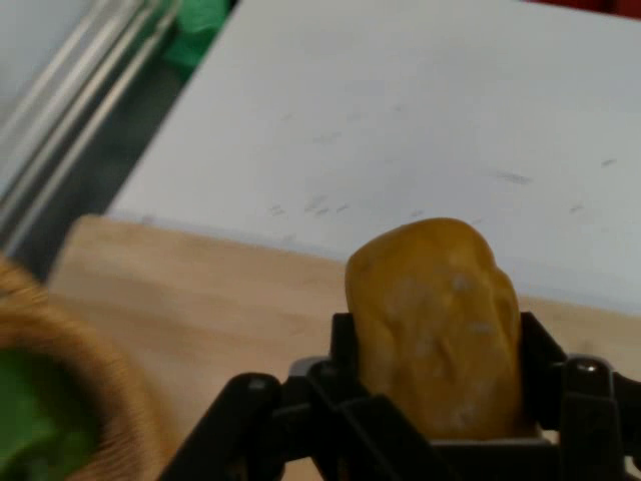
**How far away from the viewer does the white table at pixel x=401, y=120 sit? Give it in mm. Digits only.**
498

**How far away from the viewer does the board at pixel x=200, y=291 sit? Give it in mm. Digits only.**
445

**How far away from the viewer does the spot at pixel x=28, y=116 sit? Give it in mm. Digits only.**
615

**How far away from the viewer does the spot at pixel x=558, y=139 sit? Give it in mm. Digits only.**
458

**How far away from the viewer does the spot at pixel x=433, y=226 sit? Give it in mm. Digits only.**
175

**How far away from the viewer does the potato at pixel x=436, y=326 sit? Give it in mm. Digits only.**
156

